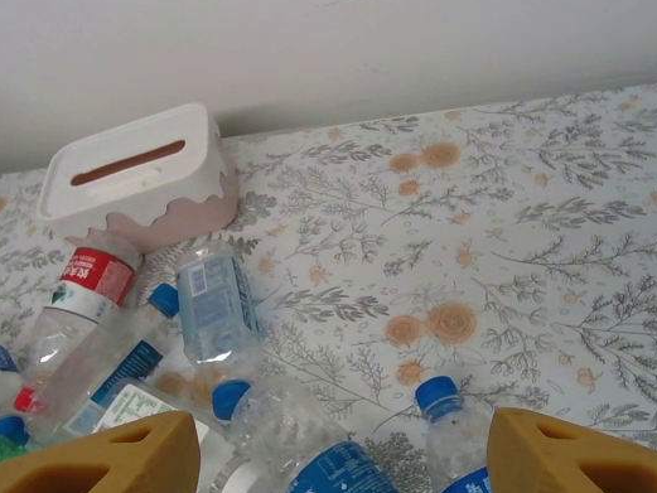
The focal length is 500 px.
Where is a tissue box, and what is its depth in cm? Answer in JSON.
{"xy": [153, 179], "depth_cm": 48.9}
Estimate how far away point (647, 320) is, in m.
0.374
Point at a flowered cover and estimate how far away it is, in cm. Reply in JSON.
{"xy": [534, 251], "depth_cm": 43.4}
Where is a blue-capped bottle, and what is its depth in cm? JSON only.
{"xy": [458, 424], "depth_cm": 32.3}
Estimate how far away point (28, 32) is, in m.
0.594
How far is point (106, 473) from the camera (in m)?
0.068
